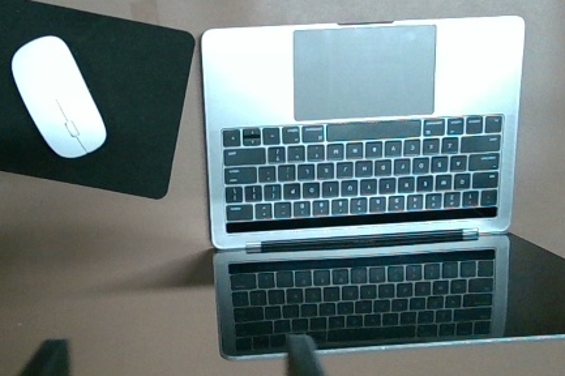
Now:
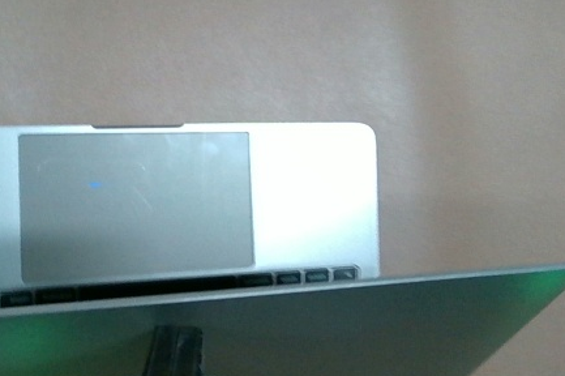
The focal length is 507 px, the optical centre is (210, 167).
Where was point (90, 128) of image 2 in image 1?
[336, 25]
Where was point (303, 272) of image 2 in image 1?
[465, 117]
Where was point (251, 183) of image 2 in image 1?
[435, 59]
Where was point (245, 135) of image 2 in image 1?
[434, 27]
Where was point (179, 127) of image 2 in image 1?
[391, 23]
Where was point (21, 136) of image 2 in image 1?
[295, 31]
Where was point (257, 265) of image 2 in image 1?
[435, 113]
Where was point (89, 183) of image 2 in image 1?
[333, 60]
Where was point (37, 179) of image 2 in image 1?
[302, 58]
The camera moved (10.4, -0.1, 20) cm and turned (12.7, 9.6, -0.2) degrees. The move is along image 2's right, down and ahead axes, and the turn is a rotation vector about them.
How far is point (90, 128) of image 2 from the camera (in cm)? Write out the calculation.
Same point in image 1: (336, 25)
Lens distortion: small
Corrected for the turn = (336, 25) rotated by (-12.7, -9.6, 0.2) degrees = (246, 144)
Shift in x = 246 - 90 = 156 px
Pixels from centre = 246 - 210 = 36 px
Depth = (focal length · move right - pixels from centre · move ahead) / shift = (507 · 10.4 - 36 · 20) / 156 = (5272.8 - 720) / 156 = 4552.8 / 156 = 29.2 cm
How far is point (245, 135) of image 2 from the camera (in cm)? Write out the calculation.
Same point in image 1: (434, 27)
Lens distortion: small
Corrected for the turn = (434, 27) rotated by (-12.7, -9.6, 0.2) degrees = (333, 148)
Shift in x = 333 - 245 = 88 px
Pixels from centre = 333 - 210 = 123 px
Depth = (focal length · move right - pixels from centre · move ahead) / shift = (507 · 10.4 - 123 · 20) / 88 = (5272.8 - 2460) / 88 = 2812.8 / 88 = 32.0 cm
